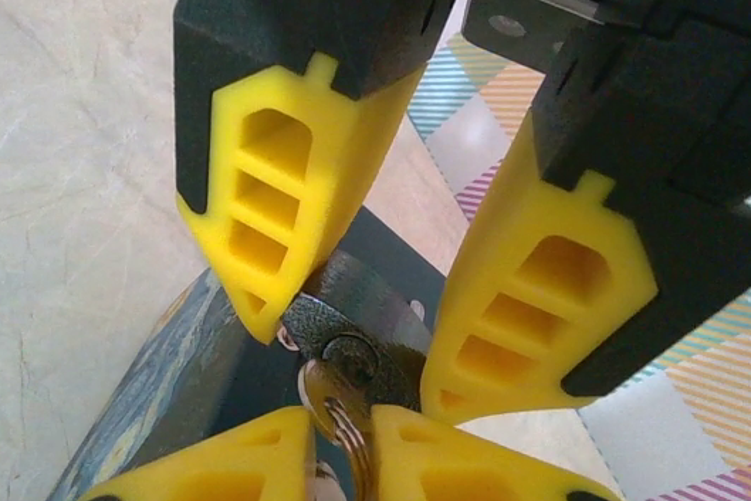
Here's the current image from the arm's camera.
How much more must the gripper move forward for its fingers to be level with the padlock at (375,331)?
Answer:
1.5 cm
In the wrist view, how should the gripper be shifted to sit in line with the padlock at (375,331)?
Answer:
0.6 cm to the right / 1.0 cm up
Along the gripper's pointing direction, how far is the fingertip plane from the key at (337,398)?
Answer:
0.8 cm
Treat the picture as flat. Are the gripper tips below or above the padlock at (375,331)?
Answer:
below
